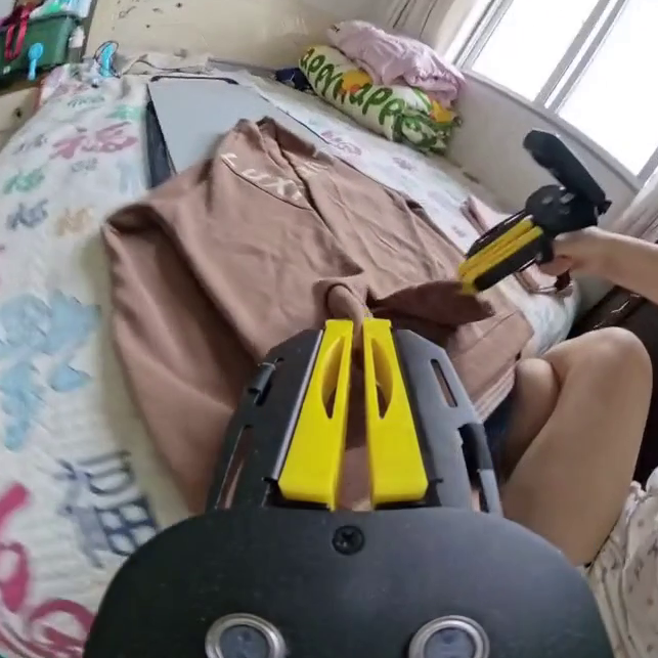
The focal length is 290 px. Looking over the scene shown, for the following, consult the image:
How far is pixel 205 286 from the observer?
36.4 centimetres

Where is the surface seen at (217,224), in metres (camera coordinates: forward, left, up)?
(0.450, 0.191, 0.173)

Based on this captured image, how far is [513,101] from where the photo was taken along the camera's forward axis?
50.28 inches

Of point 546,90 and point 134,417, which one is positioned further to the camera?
point 546,90

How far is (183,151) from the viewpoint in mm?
573

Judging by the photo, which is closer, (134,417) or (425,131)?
(134,417)

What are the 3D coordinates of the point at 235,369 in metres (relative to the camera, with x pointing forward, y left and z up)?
(0.320, 0.107, -0.047)

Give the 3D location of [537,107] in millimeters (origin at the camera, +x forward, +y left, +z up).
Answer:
(1213, -1346, 1459)

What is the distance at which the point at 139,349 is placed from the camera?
29.6 centimetres

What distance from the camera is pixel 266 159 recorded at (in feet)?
2.126

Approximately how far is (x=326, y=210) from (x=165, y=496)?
562 millimetres

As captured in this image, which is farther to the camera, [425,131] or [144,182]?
[425,131]

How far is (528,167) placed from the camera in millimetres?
1387

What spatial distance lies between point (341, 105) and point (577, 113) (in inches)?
66.63

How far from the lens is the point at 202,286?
14.33 inches

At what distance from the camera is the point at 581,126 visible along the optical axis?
1.153 meters

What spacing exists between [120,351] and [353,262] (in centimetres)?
38.1

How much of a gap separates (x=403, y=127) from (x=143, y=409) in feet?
6.184

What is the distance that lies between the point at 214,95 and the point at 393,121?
3.331ft

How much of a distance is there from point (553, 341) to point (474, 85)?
1.904 m

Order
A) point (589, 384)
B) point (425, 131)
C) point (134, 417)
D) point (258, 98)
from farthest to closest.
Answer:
point (425, 131)
point (258, 98)
point (589, 384)
point (134, 417)

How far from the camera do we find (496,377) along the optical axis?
18.28 inches

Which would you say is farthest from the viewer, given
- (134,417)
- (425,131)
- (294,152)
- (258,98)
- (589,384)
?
(425,131)
